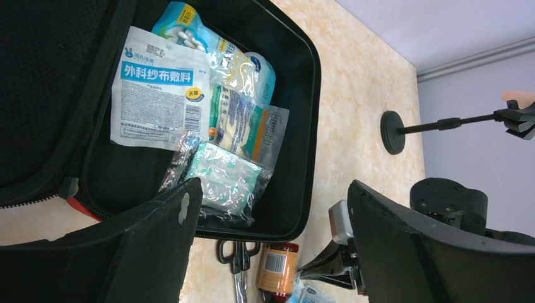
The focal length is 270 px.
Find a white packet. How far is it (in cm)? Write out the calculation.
Pixel: (160, 88)
Opposite edges: (157, 147), (165, 40)
Span in the image = √((165 − 157)² + (147 − 40)²) = 107 px
Real span ≈ 10.9 cm
Distance = focal length × real span / span in the image = 270 × 10.9 / 107 = 27.5 cm
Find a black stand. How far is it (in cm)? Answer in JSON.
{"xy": [517, 118], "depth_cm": 47.2}
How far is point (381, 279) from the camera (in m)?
0.10
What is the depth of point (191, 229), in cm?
13.2
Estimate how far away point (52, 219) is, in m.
0.22
